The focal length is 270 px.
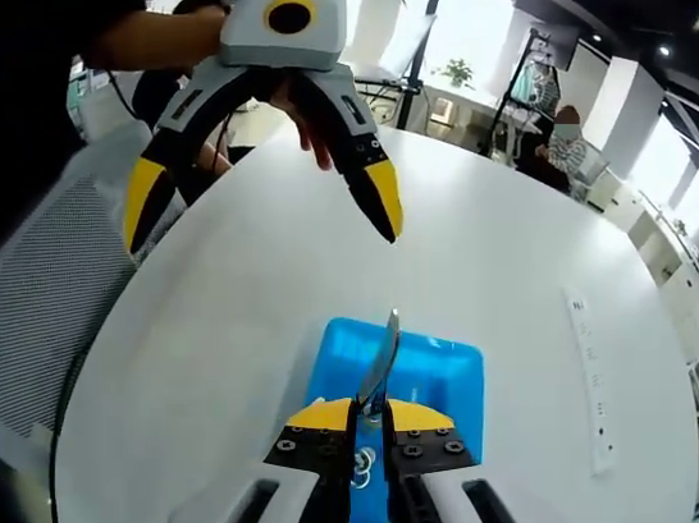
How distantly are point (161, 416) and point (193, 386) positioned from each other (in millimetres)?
43

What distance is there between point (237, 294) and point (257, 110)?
134.03 inches

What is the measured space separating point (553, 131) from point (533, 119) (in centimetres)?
18.5

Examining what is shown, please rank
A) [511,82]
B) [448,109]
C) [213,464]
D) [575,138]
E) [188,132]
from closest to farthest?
[188,132], [213,464], [511,82], [575,138], [448,109]

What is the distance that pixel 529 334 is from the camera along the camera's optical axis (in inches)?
10.28

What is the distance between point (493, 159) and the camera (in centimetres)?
199.9

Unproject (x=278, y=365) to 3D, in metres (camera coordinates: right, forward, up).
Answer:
(-0.062, 0.212, -0.087)

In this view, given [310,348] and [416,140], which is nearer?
[310,348]

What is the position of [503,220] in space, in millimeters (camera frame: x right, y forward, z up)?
(272, 422, 77)

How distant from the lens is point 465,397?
0.175 metres

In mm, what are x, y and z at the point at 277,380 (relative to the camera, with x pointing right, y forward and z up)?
(-61, 202, -97)

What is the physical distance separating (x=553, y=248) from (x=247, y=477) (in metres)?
0.537

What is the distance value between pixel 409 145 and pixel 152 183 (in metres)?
0.578

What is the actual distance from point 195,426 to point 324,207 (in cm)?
30.3

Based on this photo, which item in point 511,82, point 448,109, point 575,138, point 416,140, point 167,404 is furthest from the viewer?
point 448,109

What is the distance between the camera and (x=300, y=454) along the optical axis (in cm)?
6.1

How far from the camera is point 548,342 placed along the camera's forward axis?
10.07 inches

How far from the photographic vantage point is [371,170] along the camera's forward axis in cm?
15.2

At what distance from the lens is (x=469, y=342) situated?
24.8cm

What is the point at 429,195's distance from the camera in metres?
0.433

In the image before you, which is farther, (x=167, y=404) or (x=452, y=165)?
(x=452, y=165)

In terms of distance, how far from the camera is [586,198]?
155.4 centimetres

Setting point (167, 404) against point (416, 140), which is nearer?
point (167, 404)
